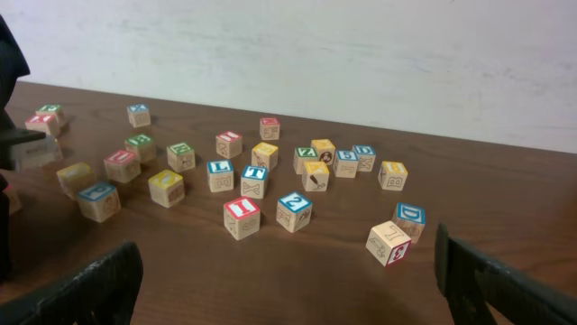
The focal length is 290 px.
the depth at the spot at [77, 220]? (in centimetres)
32.4 cm
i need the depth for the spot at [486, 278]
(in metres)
0.075 m
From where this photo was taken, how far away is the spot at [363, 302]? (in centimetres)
26.8 cm
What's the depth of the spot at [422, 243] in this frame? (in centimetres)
33.9 cm
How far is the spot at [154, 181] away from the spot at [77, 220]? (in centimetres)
9.1 cm
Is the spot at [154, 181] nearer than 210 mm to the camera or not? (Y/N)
N
